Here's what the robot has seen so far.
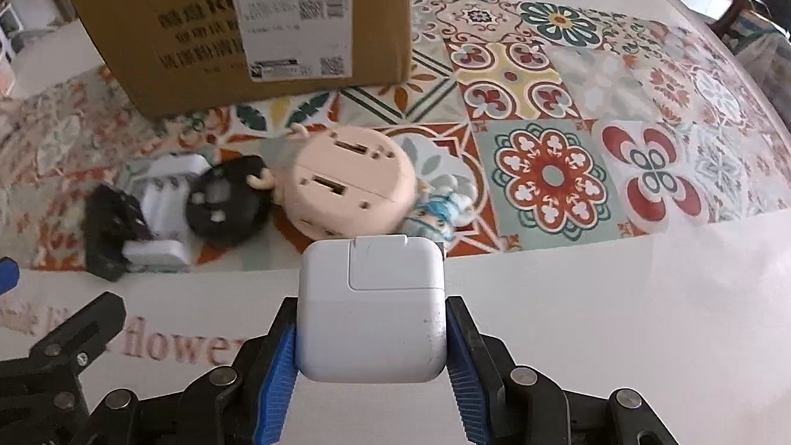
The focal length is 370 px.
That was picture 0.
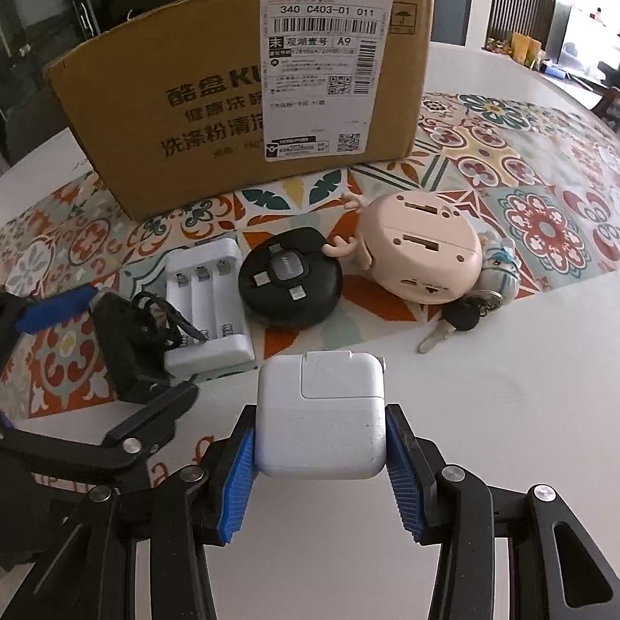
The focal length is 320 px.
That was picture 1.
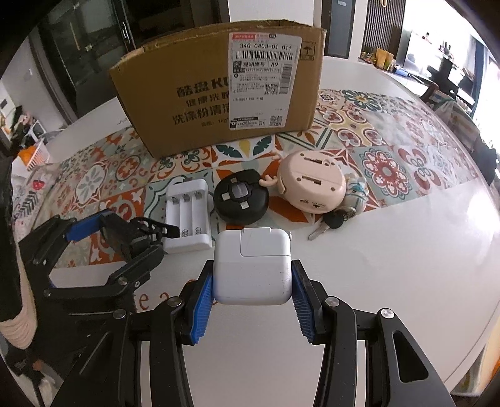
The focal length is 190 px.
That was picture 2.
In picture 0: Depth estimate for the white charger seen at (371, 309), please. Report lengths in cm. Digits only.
10.0
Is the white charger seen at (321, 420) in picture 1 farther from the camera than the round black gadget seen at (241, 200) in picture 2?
No.
